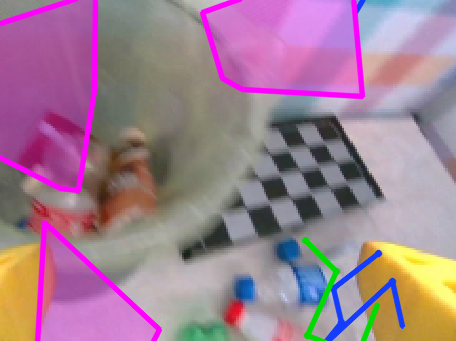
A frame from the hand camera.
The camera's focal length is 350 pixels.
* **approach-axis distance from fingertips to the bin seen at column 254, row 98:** 7.6 in
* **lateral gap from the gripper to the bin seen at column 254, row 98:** right: 1.6 in
